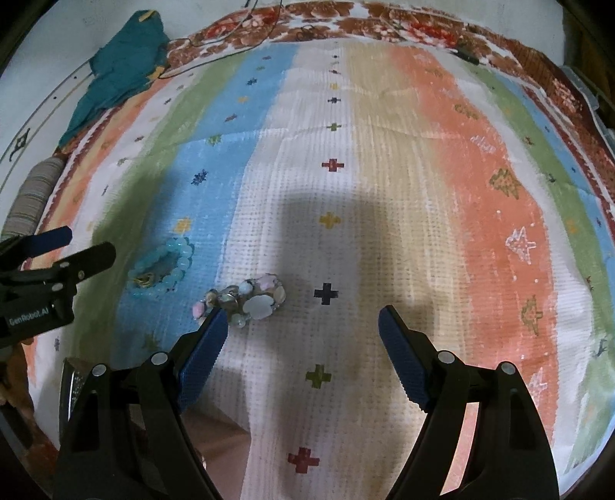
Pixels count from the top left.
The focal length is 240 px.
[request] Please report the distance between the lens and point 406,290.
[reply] Looks like 15.4 cm.
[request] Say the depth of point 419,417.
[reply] About 11.1 cm from the camera.
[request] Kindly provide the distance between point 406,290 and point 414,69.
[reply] My estimate is 40.5 cm.
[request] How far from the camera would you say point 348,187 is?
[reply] The camera is 19.3 cm from point 348,187.
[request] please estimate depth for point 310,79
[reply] 29.5 cm, roughly.
